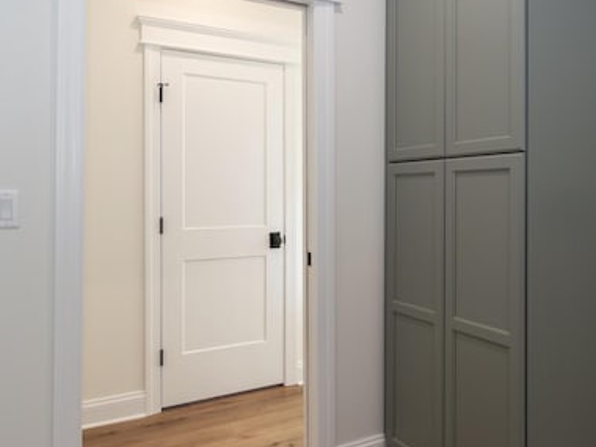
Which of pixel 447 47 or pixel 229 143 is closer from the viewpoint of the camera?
pixel 447 47

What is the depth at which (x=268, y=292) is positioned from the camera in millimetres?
3440

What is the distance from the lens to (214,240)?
3253 millimetres

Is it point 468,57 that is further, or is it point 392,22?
point 392,22

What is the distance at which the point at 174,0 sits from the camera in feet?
10.0

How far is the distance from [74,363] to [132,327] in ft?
4.12

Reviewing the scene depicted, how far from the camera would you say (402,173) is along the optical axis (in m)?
2.24

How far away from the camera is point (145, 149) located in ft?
9.92

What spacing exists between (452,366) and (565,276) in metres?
0.57

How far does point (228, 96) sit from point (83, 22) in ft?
4.83

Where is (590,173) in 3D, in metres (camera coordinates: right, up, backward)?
(1.09, 0.19, -1.76)

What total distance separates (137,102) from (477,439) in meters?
2.51

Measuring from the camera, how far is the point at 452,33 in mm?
1926

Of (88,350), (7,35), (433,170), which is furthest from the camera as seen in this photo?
(88,350)

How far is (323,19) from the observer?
2.19m

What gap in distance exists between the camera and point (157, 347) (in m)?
3.08

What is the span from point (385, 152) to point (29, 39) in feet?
4.86

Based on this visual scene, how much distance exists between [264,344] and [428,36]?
2.24 metres

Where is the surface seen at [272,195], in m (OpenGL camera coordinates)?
(-0.17, 0.20, -3.42)

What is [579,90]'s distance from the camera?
1.72 metres

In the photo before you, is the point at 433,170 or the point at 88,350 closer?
the point at 433,170

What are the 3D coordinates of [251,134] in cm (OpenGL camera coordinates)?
(-30, 60, -334)

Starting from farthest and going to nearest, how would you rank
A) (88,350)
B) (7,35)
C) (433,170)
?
(88,350)
(433,170)
(7,35)
